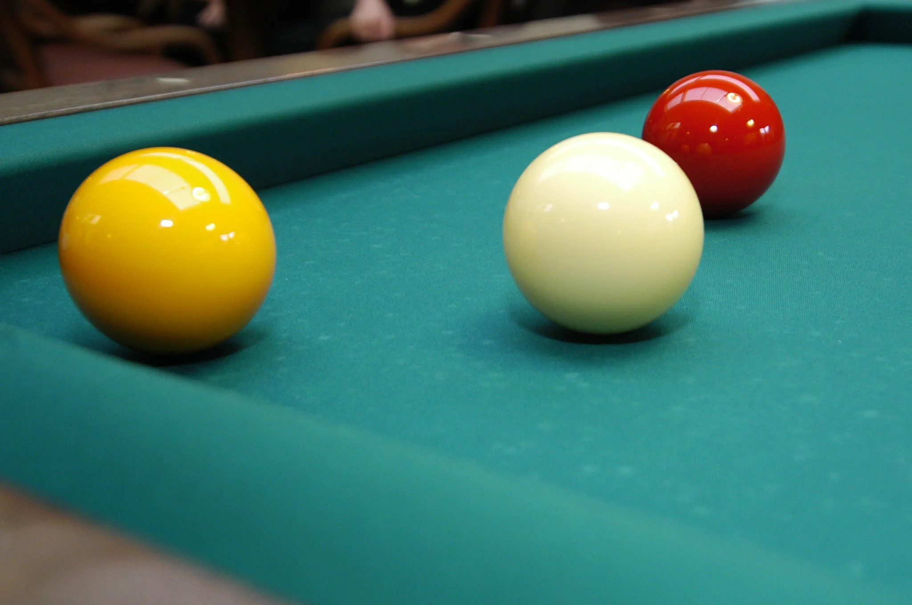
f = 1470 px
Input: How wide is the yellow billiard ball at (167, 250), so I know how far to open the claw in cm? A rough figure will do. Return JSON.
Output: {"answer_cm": 6}
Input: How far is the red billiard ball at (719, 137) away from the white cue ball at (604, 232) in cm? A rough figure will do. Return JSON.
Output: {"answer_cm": 14}
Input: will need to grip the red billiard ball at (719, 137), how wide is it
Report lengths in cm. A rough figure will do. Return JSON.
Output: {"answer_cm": 6}
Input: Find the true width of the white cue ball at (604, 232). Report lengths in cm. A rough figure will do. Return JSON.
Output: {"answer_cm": 6}
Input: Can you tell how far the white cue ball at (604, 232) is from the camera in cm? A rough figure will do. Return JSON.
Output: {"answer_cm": 45}
